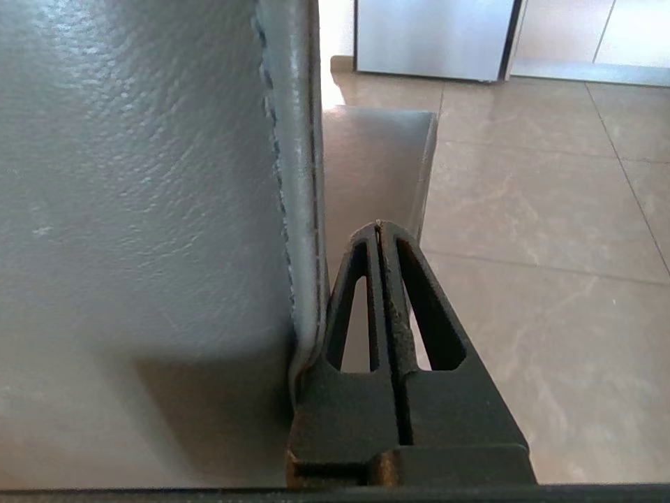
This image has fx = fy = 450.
<question>What's the depth of point (560,464) in this frame? Report lengths in cm. Round it. Digits only.</question>
<answer>76</answer>
<question>What's the distance from my viewpoint to point (350,72)? Report lengths in cm. Round it. Digits only.</question>
<answer>204</answer>
<question>How far from the camera would you say point (648,307) is? Report lengths in cm. Round it. Digits only.</question>
<answer>101</answer>
<question>So how far away from us is point (476,75) in this picture? Report lengths in cm. Round it. Digits only.</question>
<answer>191</answer>
<question>what depth is point (591,446) at
Report lengths in cm. Round it. Digits only.</question>
<answer>78</answer>
<question>Give the depth of point (564,52) relative to the camera. Report lengths in cm. Round it. Digits only.</question>
<answer>184</answer>
